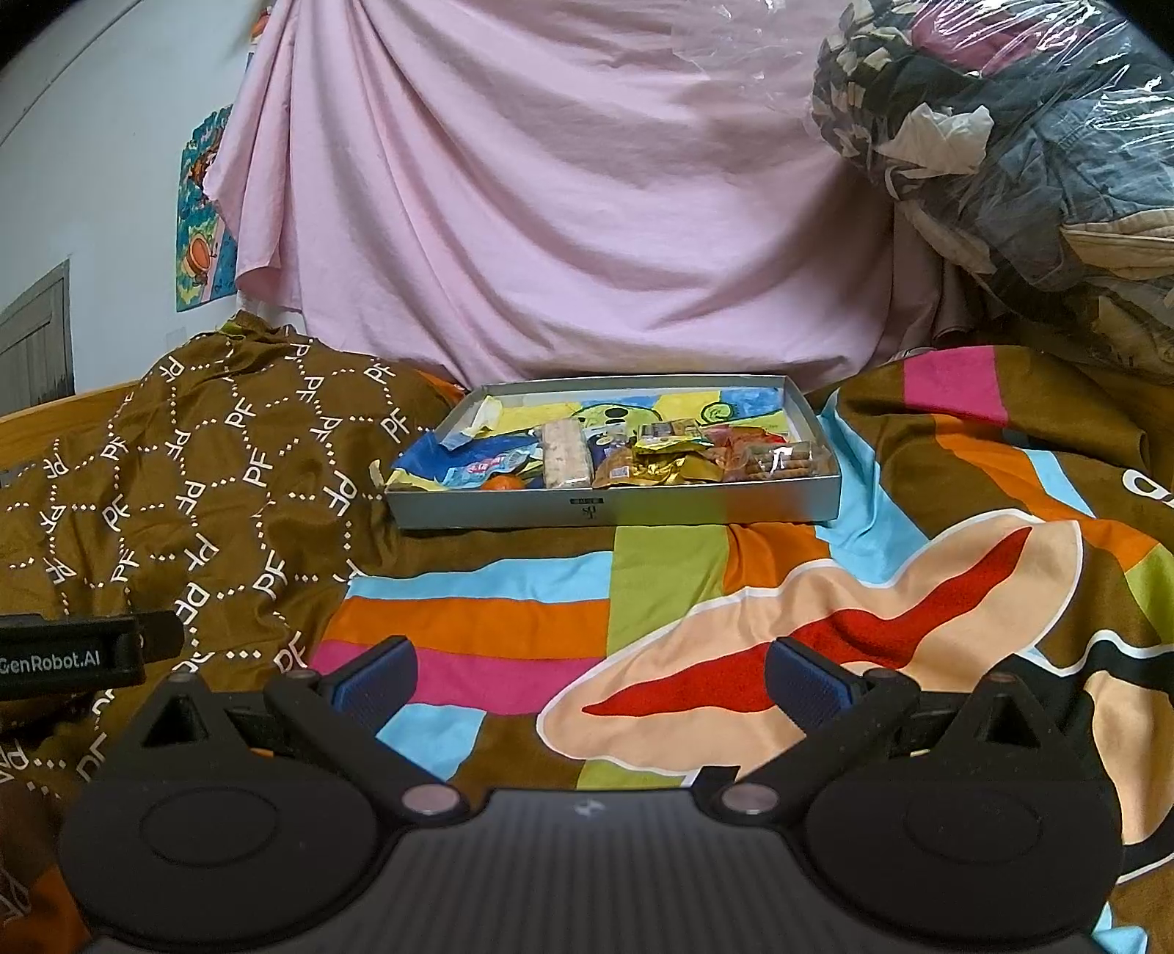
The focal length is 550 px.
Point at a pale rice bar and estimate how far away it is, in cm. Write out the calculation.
Position in the image: (563, 456)
Edge pixels: (542, 455), (588, 452)
Size in pixels = sqrt((588 - 542)**2 + (455 - 452)**2) = 46 px
Actual size ~ 3.8 cm
Distance = focal length * actual size / size in pixels = 550 * 3.8 / 46 = 45.4 cm
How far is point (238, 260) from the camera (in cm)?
59.3
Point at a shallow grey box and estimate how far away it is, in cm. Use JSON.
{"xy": [610, 507], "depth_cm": 38.6}
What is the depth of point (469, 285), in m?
0.60
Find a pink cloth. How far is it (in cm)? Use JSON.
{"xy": [551, 206], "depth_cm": 57.1}
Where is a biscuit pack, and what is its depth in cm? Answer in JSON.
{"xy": [786, 461], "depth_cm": 35.4}
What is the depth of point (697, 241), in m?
0.56
